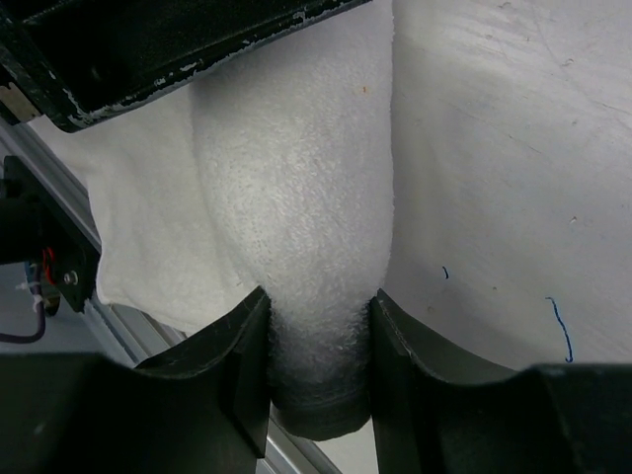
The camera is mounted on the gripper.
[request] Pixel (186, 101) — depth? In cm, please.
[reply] About 20.1 cm.
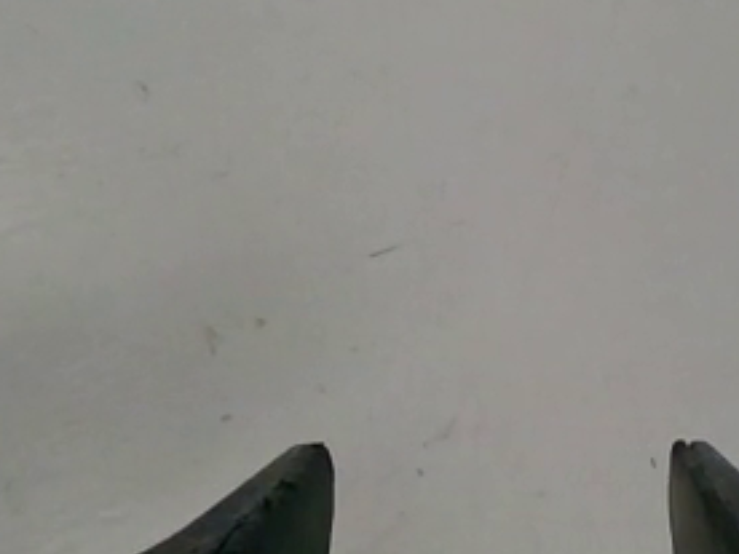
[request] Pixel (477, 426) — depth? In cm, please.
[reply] About 32.8 cm.
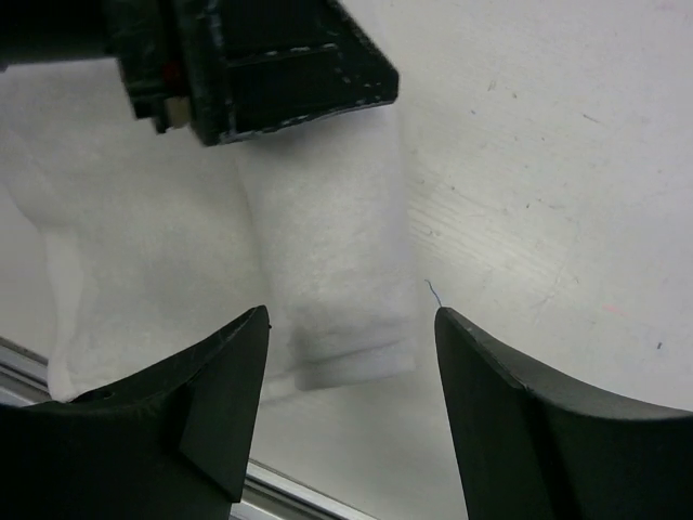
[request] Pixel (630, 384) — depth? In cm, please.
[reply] About 24.9 cm.
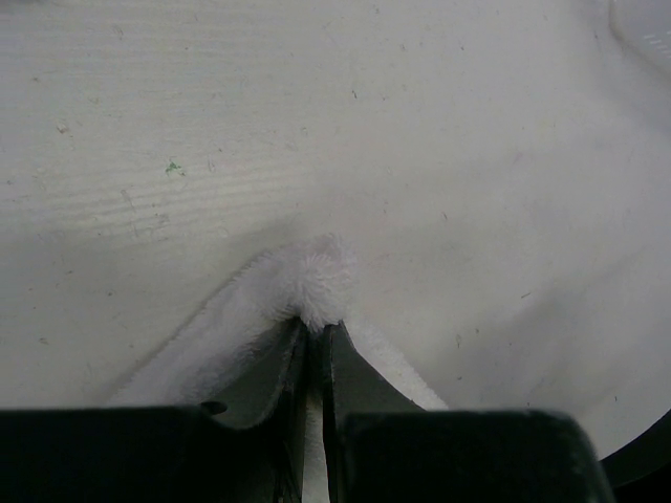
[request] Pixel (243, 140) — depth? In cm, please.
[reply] About 15.4 cm.
